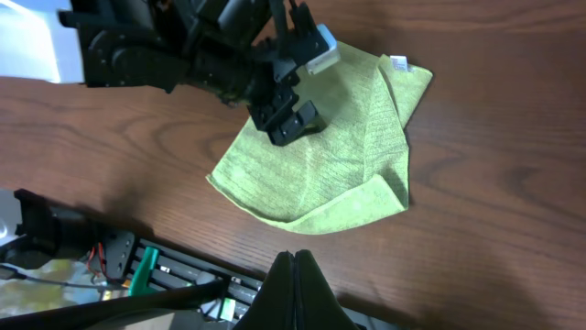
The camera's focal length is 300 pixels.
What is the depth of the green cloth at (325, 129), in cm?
44.5
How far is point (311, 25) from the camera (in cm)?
32.0
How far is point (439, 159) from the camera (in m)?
0.368
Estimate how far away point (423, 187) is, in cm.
36.6
